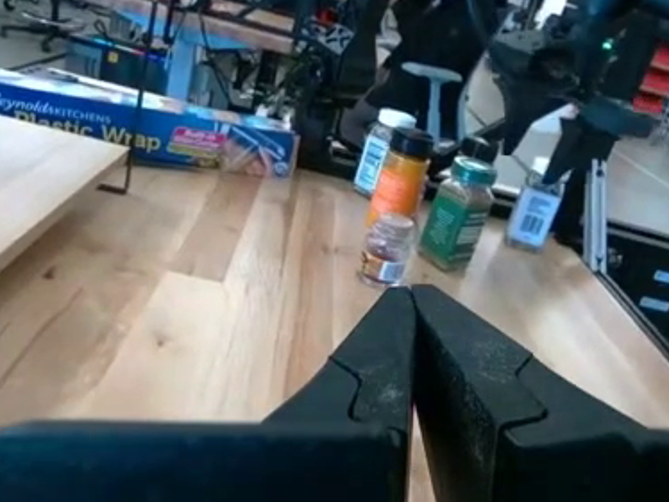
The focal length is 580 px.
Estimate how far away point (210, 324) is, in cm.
39.6
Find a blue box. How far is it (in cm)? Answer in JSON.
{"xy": [190, 134], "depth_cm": 64.5}
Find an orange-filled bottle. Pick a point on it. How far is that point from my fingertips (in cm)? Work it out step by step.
Where the fingertips would meet: pixel (404, 312), depth ≈ 11.0 cm
Orange-filled bottle: pixel (401, 184), depth ≈ 60.6 cm
Forward = object depth - fingertip depth = 60.6 - 11.0 = 49.6 cm
Right of the fingertips ≈ 4.3 cm
Down from the fingertips ≈ -4.6 cm
Distance = √(forward² + right² + down²) = √(49.6² + 4.3² + (-4.6)²) = 50.0 cm
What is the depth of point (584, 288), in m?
0.63
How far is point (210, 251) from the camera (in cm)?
48.9
